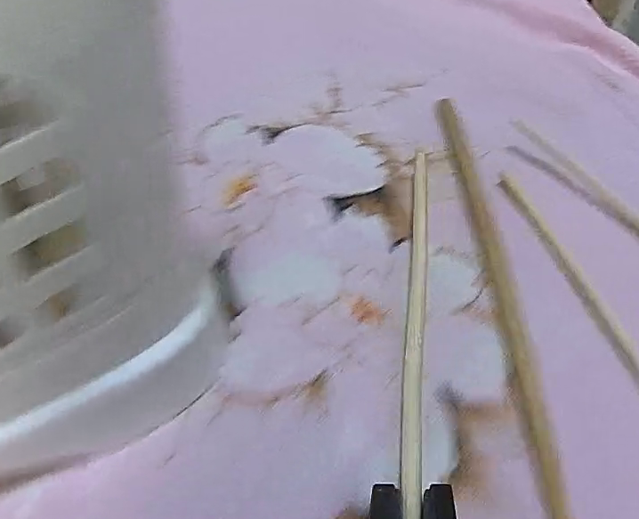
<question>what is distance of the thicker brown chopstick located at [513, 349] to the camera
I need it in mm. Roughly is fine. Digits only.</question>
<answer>158</answer>
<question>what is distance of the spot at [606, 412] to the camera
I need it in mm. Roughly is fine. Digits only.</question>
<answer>142</answer>
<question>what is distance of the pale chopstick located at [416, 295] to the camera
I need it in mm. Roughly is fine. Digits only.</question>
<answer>172</answer>
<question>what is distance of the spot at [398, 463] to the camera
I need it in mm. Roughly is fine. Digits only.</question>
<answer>128</answer>
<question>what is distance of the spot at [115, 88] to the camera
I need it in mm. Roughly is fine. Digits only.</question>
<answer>91</answer>
